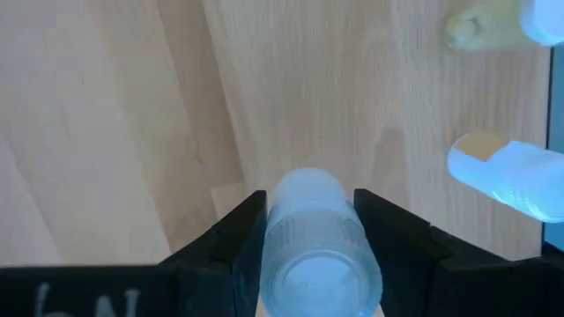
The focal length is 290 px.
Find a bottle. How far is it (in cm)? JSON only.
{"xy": [320, 272], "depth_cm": 7.0}
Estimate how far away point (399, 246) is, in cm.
7.1
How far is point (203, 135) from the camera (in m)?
0.221
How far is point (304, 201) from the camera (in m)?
0.094
